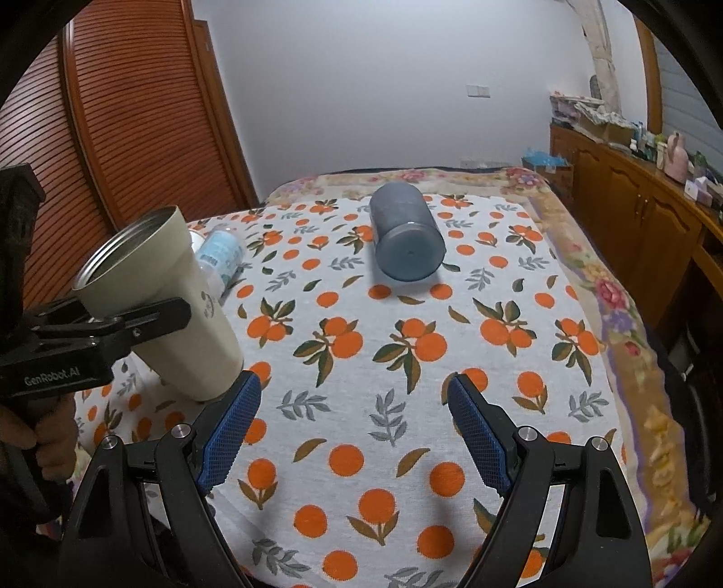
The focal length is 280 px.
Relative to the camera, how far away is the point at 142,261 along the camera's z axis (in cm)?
10.9

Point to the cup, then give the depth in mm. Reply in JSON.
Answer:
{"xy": [188, 350], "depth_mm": 155}

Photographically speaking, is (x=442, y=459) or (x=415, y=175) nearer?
(x=442, y=459)

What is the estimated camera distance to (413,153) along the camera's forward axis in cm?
190.7

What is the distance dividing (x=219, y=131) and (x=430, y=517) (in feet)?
4.992

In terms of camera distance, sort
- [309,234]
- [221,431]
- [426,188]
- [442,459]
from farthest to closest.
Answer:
[426,188]
[309,234]
[442,459]
[221,431]

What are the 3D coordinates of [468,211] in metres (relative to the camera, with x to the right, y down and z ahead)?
(0.157, -0.121, 0.348)

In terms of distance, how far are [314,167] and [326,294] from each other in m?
2.183

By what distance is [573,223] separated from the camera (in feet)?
2.371

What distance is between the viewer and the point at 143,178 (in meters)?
0.725

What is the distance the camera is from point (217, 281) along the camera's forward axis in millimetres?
269

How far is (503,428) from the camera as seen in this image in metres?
0.074

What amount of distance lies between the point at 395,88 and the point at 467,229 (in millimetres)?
1908

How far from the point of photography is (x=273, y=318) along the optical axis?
25.4 centimetres

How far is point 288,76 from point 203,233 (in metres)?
1.955

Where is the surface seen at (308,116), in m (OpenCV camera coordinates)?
(-0.358, -1.430, 1.816)

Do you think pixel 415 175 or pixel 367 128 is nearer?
pixel 415 175

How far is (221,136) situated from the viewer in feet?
3.589
